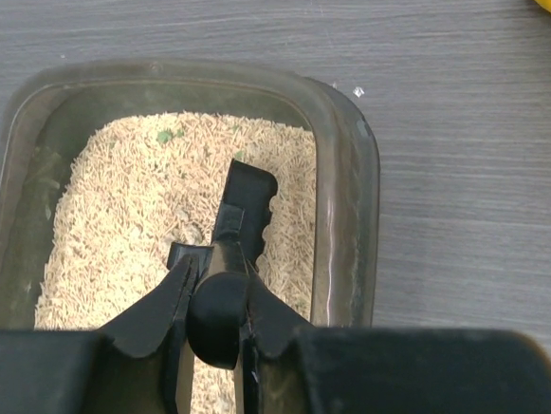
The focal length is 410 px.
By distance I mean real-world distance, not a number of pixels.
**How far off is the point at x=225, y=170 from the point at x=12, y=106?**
5.9 inches

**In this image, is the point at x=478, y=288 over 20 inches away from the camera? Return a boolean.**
false

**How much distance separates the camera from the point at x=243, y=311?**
3.7 inches

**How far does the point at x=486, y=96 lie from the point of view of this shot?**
12.3 inches

